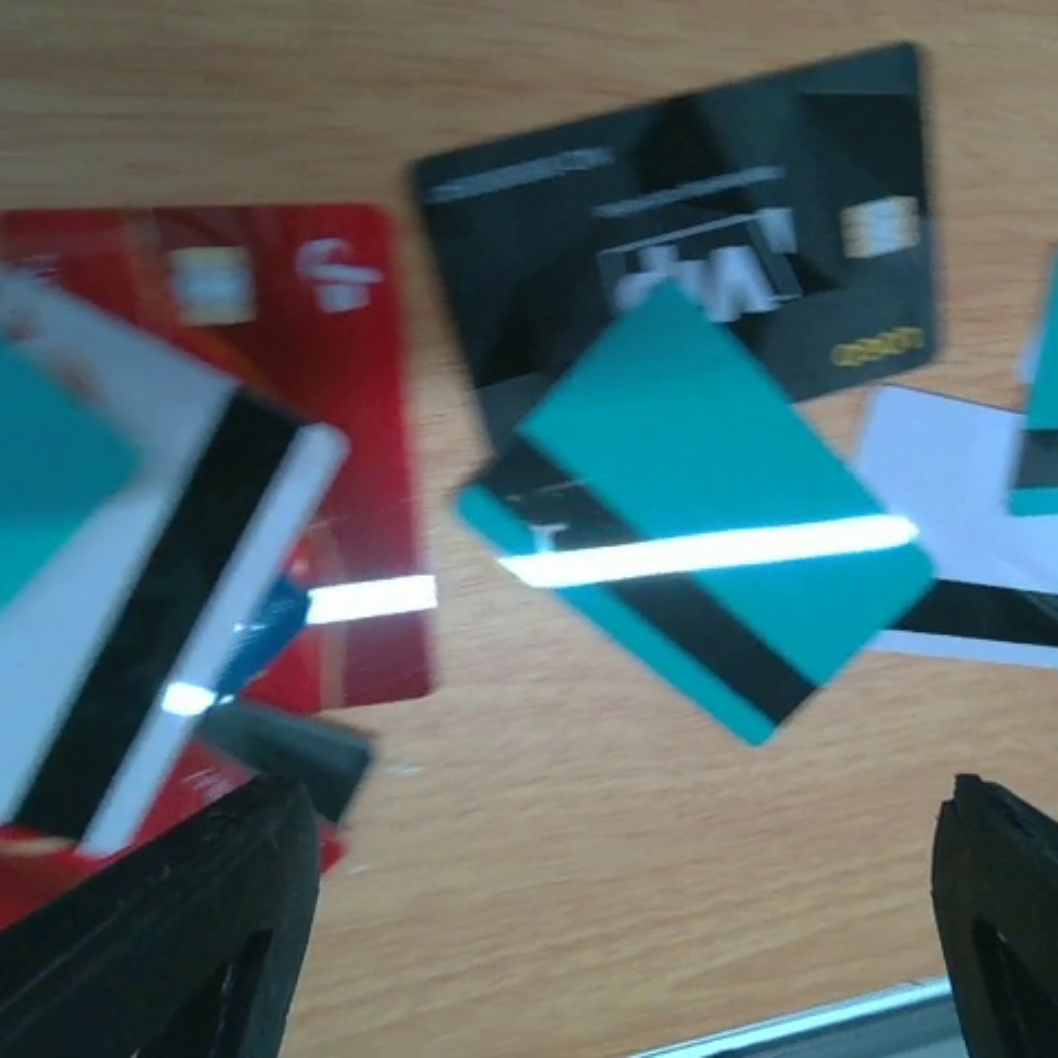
(1) Coming at the red card at [270, 292] from the side opposite the teal card at [662, 494]: is that the left or right in the camera image?
Solution: left
(2) With the camera held level facing south, which way from centre lies the red card at [270, 292], west or east?
Solution: east
(3) In a y-up frame laid over the photo, is the y component of the offset vector from the red card at [270, 292] toward the teal card at [662, 494] positive or negative?
Solution: negative
